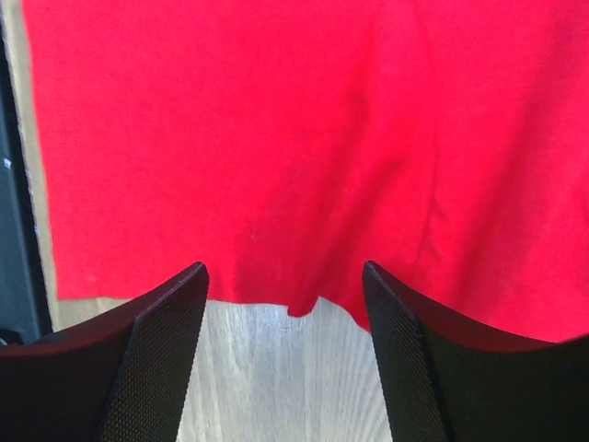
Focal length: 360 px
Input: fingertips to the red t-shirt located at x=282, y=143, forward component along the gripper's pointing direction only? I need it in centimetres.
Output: 5 cm
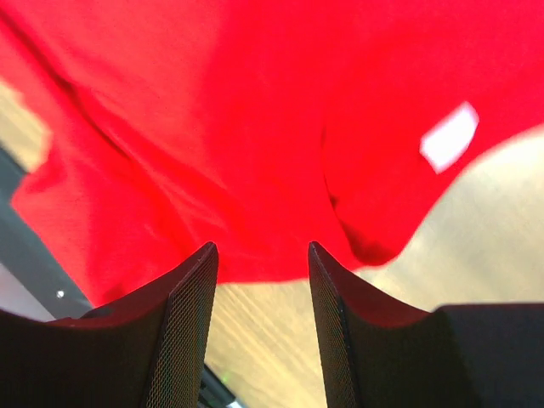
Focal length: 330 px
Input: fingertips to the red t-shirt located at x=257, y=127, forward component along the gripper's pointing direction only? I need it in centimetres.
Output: 9 cm
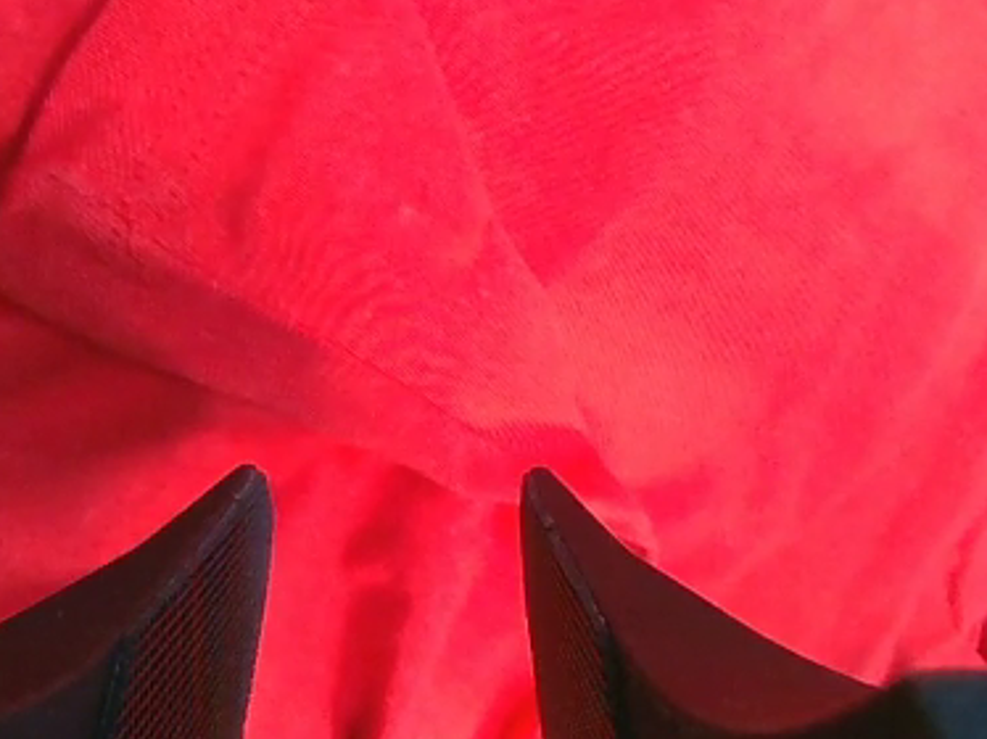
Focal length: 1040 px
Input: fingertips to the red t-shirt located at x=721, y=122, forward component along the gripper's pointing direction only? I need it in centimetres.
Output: 9 cm
